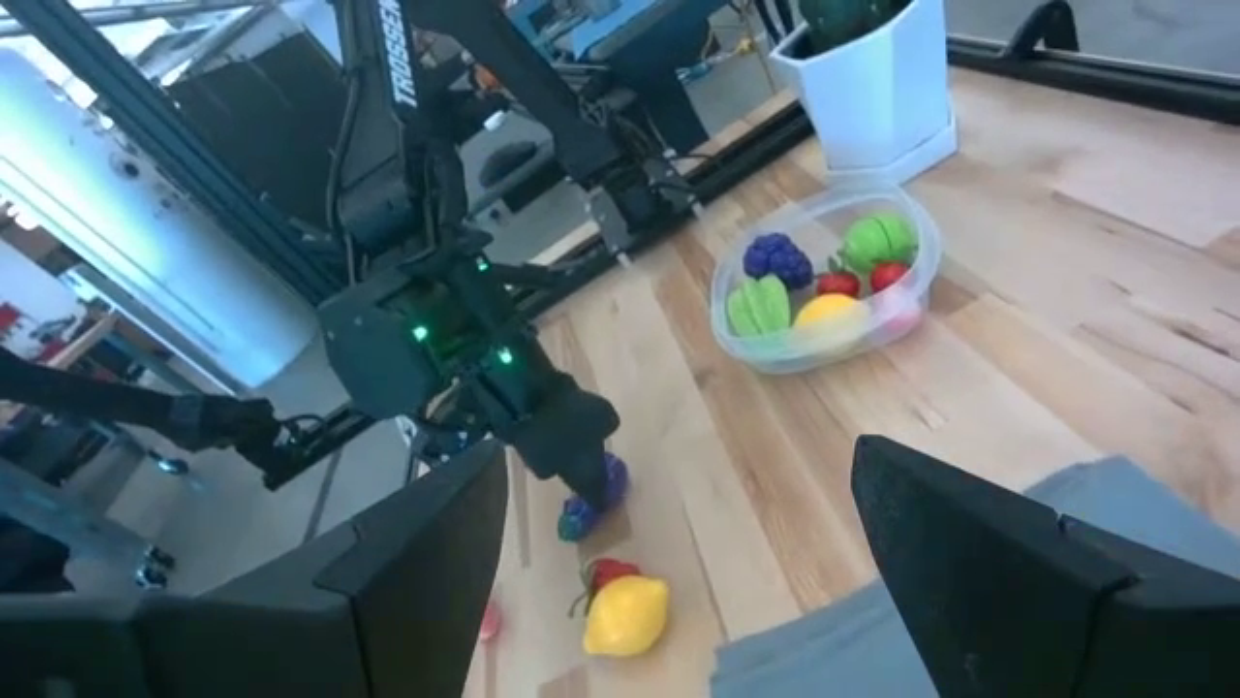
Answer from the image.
Give your best guess for how wide the yellow lemon at pixel (626, 621) is. [centimeters] I'd say 4.7 cm.
How much distance separates the camera from the yellow lemon at pixel (626, 621), in centimeters? I'd estimate 36.0 cm.
Could you tell me how far apart the yellow lemon at pixel (626, 621) and the grey cloth at pixel (841, 652) really are, in centimeters? It comes to 11.8 cm.
